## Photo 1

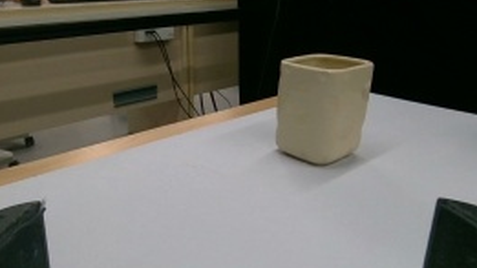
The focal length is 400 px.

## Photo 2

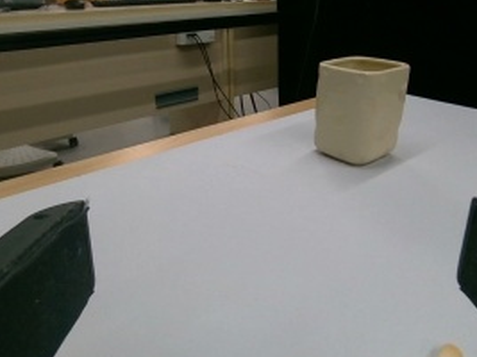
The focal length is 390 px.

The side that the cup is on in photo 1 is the right.
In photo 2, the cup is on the right.
